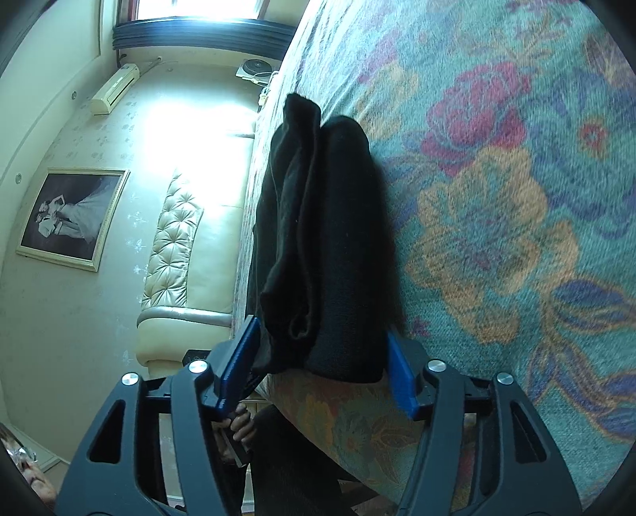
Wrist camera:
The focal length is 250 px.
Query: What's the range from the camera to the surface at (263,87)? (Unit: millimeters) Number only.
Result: 2147
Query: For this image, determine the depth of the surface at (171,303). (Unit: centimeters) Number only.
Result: 114.5
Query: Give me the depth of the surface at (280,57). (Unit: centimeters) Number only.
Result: 219.3
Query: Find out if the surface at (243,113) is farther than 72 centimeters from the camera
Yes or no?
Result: Yes
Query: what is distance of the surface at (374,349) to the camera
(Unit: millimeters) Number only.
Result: 106
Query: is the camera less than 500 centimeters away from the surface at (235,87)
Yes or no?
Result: Yes
